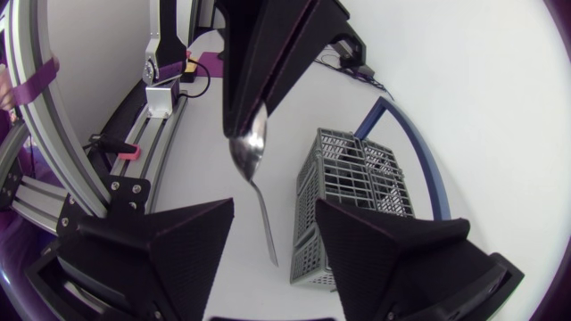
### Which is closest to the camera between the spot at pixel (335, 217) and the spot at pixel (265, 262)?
The spot at pixel (335, 217).

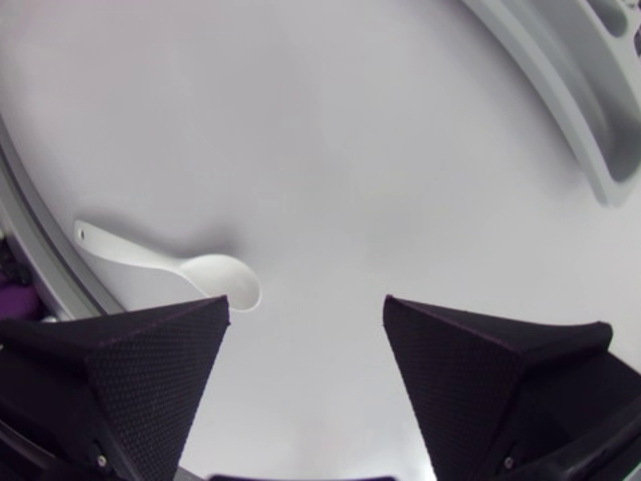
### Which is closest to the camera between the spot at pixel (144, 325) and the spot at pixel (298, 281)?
The spot at pixel (144, 325).

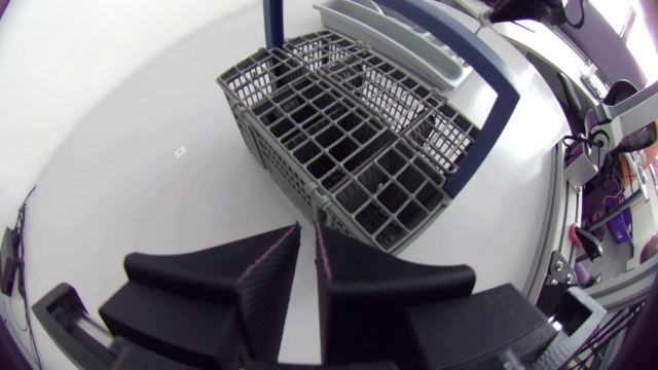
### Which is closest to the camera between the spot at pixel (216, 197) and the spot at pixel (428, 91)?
The spot at pixel (428, 91).

